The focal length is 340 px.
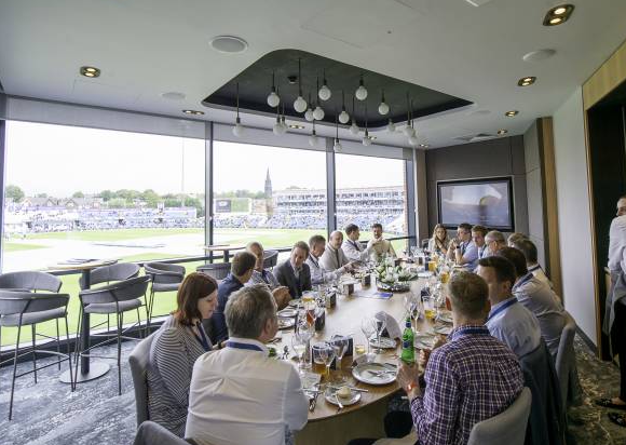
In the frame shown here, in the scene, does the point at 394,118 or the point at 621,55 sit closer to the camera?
the point at 621,55

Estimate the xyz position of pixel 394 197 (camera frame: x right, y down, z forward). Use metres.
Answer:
(1.99, -0.61, 8.42)

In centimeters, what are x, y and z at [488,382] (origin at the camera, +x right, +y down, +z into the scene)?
(60, 55, 117)

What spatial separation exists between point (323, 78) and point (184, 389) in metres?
3.74

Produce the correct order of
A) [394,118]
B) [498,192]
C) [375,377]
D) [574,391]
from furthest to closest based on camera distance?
[498,192], [394,118], [574,391], [375,377]

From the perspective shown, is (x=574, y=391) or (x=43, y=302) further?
(x=43, y=302)

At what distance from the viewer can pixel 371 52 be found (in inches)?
120

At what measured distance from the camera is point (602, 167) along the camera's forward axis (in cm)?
373

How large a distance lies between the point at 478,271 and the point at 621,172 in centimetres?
300

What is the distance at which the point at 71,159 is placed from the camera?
4.53 metres

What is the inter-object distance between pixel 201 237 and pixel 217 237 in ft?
0.79

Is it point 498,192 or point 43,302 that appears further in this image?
point 498,192

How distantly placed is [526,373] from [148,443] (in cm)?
143

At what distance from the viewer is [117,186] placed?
16.1ft

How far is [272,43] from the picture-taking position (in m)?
2.82

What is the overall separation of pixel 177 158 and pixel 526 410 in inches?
203

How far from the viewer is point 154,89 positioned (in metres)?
3.82

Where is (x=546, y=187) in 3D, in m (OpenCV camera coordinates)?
(3.61, -0.54, 5.31)

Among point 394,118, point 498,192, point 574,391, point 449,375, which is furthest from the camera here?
point 498,192

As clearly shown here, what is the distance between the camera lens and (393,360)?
1.84 m

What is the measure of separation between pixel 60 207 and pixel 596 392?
6198mm

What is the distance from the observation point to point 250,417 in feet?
3.76

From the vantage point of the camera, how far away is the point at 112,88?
3756 mm
